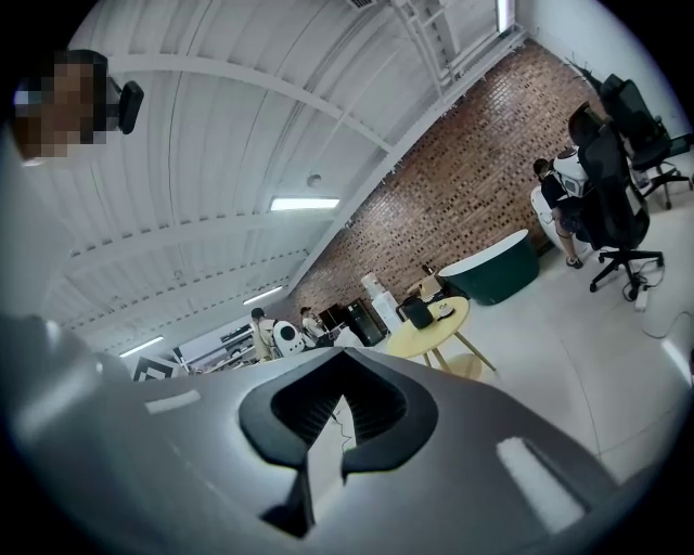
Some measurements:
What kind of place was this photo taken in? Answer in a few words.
A large indoor workspace
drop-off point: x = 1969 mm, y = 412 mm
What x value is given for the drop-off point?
The x value for the drop-off point is 1969 mm.
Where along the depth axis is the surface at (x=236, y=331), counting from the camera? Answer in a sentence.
The surface at (x=236, y=331) sits about 4.79 meters away.
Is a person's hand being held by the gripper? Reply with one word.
No
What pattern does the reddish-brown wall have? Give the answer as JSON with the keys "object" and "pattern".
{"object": "wall", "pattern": "brick"}
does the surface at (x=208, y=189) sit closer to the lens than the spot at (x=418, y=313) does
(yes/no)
No.
